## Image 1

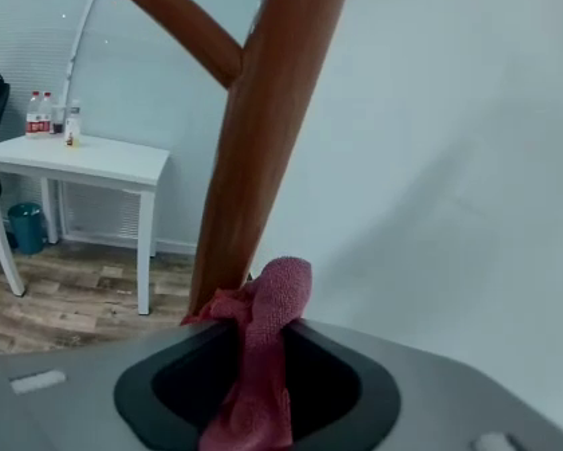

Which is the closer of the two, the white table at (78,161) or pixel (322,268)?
Going with the white table at (78,161).
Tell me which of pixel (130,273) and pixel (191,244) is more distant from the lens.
Pixel (191,244), I'd say.
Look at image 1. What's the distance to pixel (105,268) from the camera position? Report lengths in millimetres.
Somewhere near 1016 mm.
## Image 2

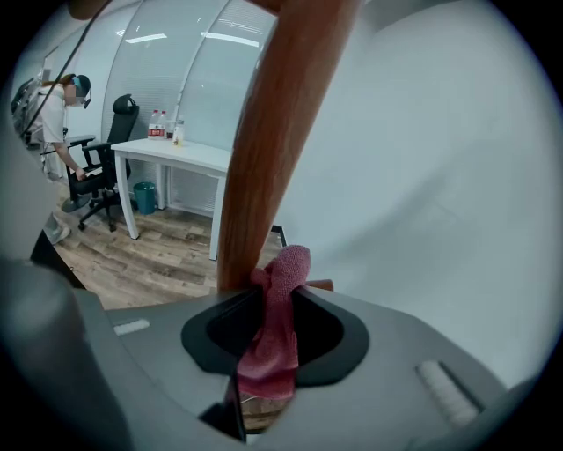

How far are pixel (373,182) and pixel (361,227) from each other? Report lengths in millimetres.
It comes to 250 mm.
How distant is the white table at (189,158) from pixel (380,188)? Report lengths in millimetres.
~983 mm
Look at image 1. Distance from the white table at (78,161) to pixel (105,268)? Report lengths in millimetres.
Approximately 834 mm.
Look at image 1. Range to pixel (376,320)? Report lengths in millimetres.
Looks like 654 mm.
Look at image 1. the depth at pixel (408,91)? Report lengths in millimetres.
Around 570 mm.
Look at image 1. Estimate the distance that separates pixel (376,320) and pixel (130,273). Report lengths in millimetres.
approx 1385 mm
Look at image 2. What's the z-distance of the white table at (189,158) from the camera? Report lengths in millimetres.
Roughly 581 mm.
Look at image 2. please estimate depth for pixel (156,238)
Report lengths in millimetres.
About 943 mm.
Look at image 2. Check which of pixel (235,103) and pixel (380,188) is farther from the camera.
It's pixel (235,103).
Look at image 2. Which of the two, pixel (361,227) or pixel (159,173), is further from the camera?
Pixel (159,173) sits farther back.
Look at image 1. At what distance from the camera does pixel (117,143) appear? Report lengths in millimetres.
889 mm.
